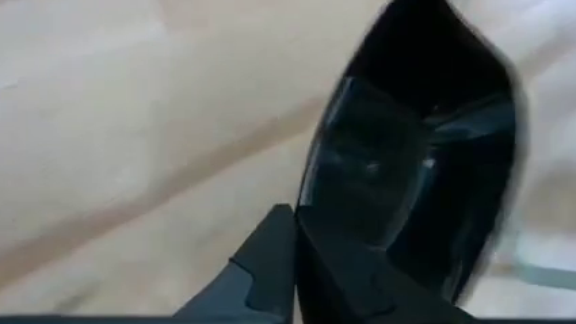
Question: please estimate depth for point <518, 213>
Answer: About 24.7 centimetres.

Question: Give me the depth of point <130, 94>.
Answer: About 11.2 centimetres.

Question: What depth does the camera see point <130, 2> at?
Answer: About 11.2 centimetres.

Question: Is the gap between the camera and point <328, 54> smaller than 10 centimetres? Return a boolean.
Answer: False

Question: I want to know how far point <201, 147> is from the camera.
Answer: About 12.5 centimetres.

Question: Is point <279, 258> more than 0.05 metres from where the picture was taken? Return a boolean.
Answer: True

